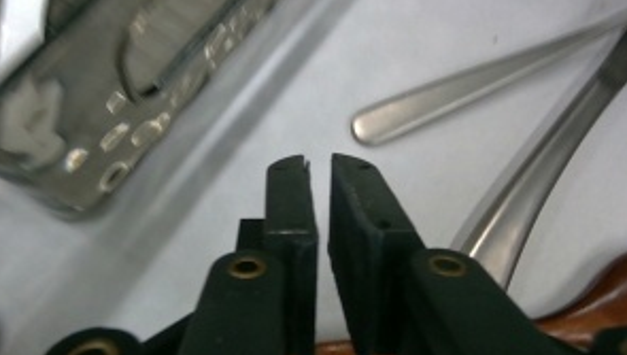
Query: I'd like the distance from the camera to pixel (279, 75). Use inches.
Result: About 6.6 in from the camera.
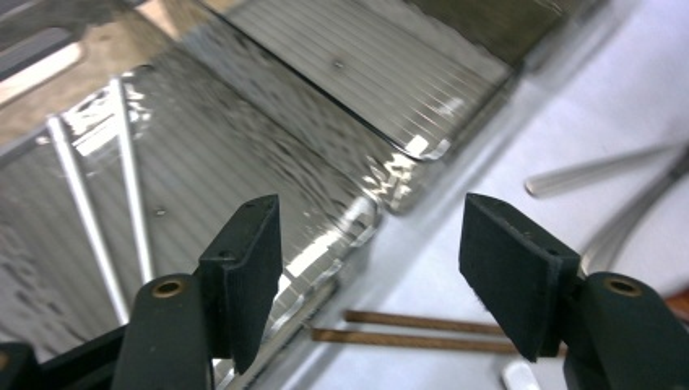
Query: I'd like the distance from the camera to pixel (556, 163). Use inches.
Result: About 10.3 in from the camera.
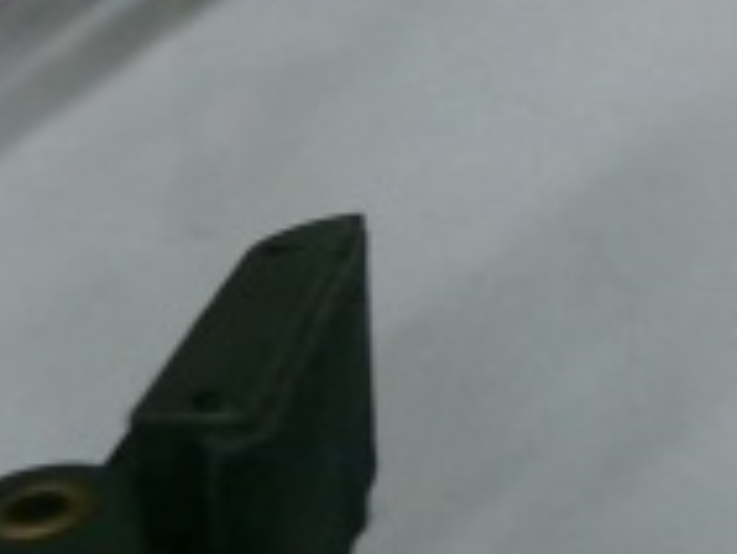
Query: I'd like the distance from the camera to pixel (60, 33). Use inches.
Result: About 7.2 in from the camera.
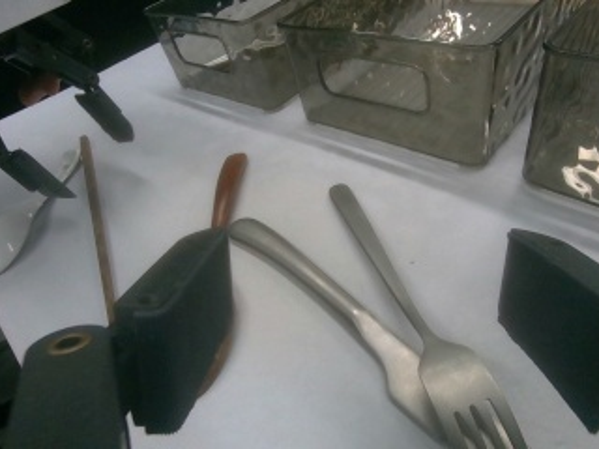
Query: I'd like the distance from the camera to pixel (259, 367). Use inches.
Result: About 7.4 in from the camera.
